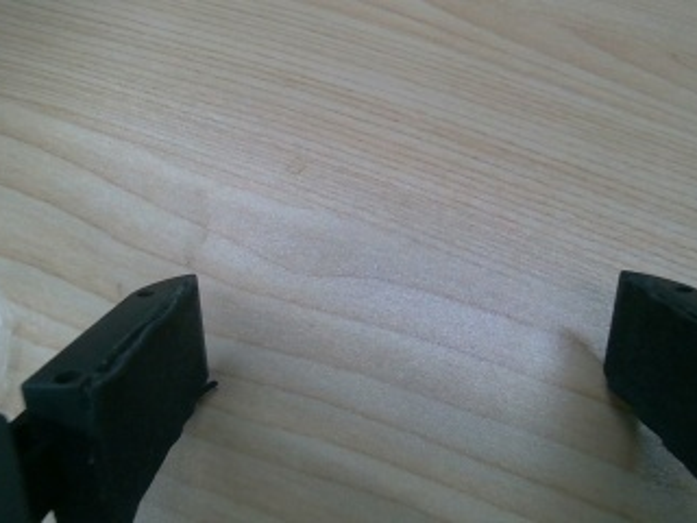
| the spot at (268, 391) z-depth | 3.9 inches |
| more remote of the spot at (382, 195) and the spot at (486, 38) | the spot at (486, 38) |
| the spot at (149, 219) distance from viewpoint | 4.7 inches |
| viewer distance to the spot at (443, 38) | 5.9 inches |
| distance from camera to the spot at (147, 251) | 4.5 inches |
| depth of the spot at (432, 360) | 3.9 inches |
